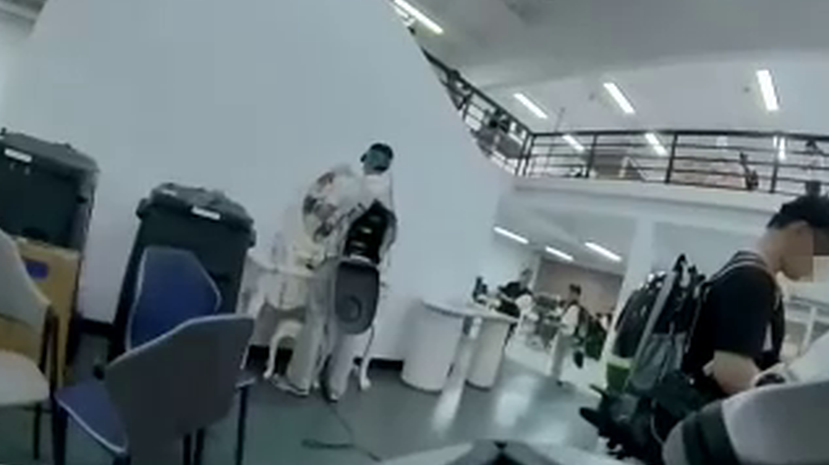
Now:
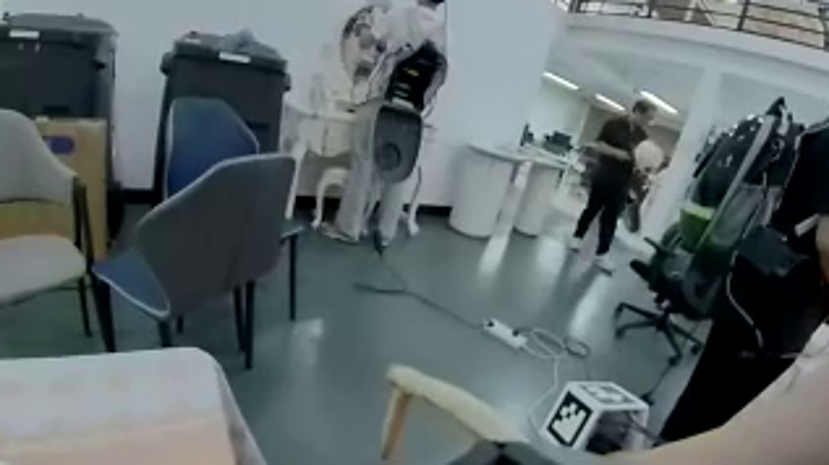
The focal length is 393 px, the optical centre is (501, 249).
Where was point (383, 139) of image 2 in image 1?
[343, 292]
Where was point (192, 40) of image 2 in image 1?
[168, 191]
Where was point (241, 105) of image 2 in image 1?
[207, 257]
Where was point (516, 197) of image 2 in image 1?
[468, 350]
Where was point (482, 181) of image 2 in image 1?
[434, 336]
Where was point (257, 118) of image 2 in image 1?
[220, 270]
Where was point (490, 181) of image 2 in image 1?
[442, 335]
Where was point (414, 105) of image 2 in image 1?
[371, 260]
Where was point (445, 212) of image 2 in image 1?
[397, 366]
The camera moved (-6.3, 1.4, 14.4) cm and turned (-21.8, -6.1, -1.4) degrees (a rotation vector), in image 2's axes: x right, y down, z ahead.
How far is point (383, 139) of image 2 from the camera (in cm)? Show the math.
In image 1: (343, 292)
Lens distortion: small
With the camera's turn undone = (343, 292) rotated by (21.8, 6.1, 1.4) degrees = (387, 137)
Parallax in x = 387 - 383 = 4 px, too small to triangulate
Depth by eye ≈ 223.1 cm
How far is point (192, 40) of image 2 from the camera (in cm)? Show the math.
In image 1: (168, 191)
Lens distortion: too large to triangulate
Depth by eye ≈ 134.3 cm
